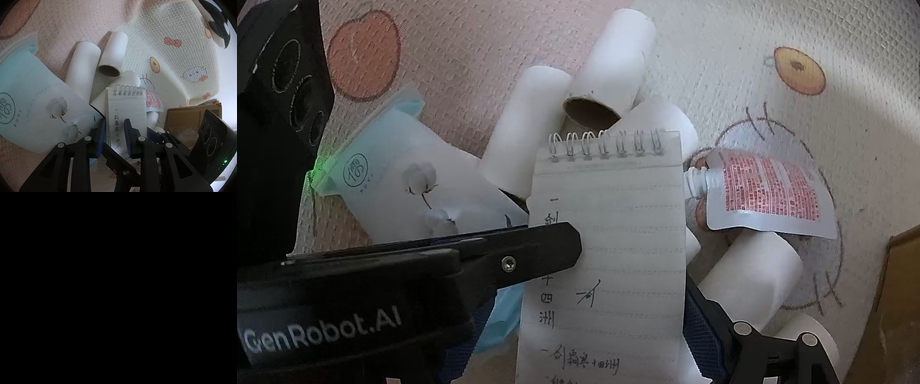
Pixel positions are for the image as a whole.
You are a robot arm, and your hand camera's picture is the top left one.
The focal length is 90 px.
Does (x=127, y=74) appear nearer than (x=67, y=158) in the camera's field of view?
No

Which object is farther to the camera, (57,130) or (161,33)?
(161,33)

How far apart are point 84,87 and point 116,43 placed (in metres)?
0.113

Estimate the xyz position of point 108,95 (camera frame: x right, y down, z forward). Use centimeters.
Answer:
(-1.0, -0.4, 11.5)

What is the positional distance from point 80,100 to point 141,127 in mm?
94

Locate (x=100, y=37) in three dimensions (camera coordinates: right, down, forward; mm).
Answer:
(-37, -142, 173)

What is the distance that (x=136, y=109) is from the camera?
12.5 centimetres

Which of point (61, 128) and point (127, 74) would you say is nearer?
point (61, 128)

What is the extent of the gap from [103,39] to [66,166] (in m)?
0.231

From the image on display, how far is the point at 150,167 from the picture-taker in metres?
0.045

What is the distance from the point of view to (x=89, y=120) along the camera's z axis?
107 millimetres

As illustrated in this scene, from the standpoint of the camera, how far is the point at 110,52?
0.153m

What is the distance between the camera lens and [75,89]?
110mm

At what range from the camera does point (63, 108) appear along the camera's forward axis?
0.076 m

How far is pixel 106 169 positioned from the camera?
158 millimetres

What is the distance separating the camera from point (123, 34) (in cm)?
16.5

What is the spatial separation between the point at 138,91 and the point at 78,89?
8.4 cm
